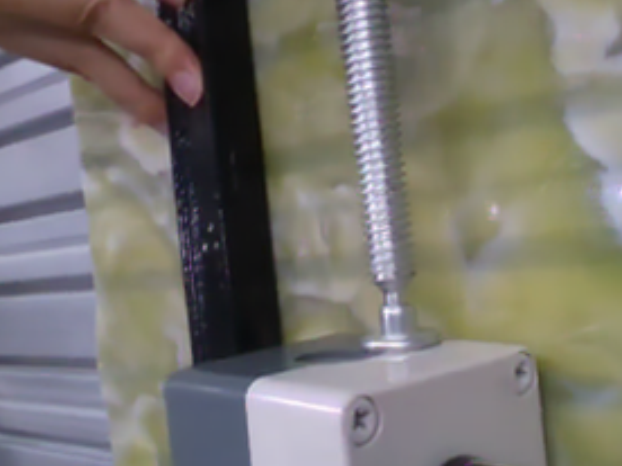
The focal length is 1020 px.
Q1. Which is more close to camera, the spot at pixel (352, 68) or the spot at pixel (354, 246)?
(A) the spot at pixel (354, 246) (B) the spot at pixel (352, 68)
A1. (B) the spot at pixel (352, 68)

Q2. Now find how far the spot at pixel (294, 127) is from the spot at pixel (352, 68).
(A) 0.048 m (B) 0.068 m
A2. (B) 0.068 m

Q3. Determine the distance from the spot at pixel (339, 356) to the spot at pixel (107, 280).
(A) 0.207 m (B) 0.138 m (C) 0.092 m
A3. (A) 0.207 m

